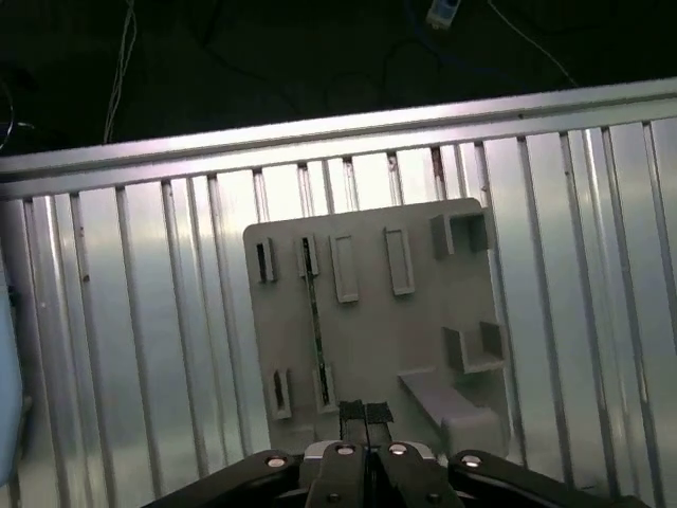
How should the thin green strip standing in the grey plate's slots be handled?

Hold it gently by its edges and pull straight out, without bending it

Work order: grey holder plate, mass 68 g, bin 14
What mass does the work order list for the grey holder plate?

68 g

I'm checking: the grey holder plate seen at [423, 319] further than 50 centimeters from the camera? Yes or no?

no

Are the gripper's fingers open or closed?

Closed, or very nearly

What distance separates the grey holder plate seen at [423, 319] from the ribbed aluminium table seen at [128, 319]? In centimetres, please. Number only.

25.4

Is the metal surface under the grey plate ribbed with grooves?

Yes, it is

